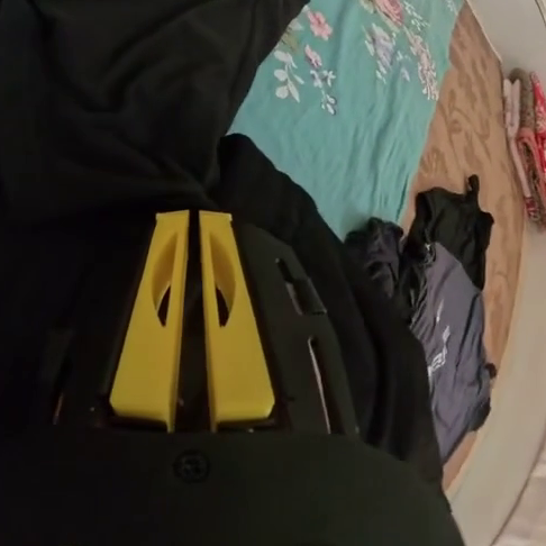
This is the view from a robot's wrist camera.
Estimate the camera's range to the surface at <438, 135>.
56.3 centimetres.

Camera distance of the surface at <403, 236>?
45.2 centimetres.

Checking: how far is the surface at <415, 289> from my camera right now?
42.3 centimetres.

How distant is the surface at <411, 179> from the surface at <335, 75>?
21.1 centimetres.

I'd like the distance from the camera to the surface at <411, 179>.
46.8 centimetres.

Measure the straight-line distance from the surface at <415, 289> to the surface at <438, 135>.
34.7 centimetres.

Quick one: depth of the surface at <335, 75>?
33.9 centimetres.

